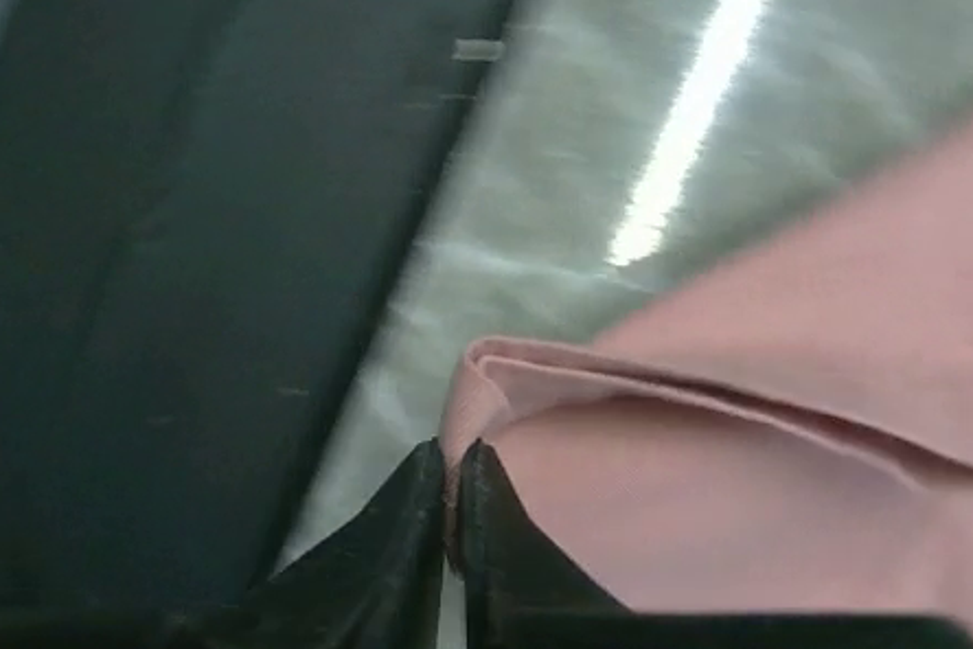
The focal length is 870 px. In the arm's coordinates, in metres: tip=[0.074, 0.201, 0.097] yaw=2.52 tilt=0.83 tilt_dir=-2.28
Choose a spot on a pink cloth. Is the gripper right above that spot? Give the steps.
Pink cloth: pixel (893, 411)
Going straight down, the gripper lands at: (436, 407)
Error right in the image ≈ 0.129 m
Error up in the image ≈ -0.002 m
Image right, in the arm's axes = (cos(yaw), sin(yaw)) = (cos(2.52), sin(2.52)) = (-0.813, 0.582)
Image up, in the arm's axes = (-sin(yaw), cos(yaw)) = (-0.582, -0.813)
Move = error right × image right + error up × image up = 0.129 × (-0.813, 0.582) + (-0.002) × (-0.582, -0.813) = (-0.104, 0.077) m
Target = tip + move = (0.074, 0.201) + (-0.104, 0.077) = (-0.030, 0.278) m
Length of the move = √((-0.104)² + 0.077²) = 0.129 m
Lined up (within 0.02 m)? 0.129 ≥ 0.02, so no
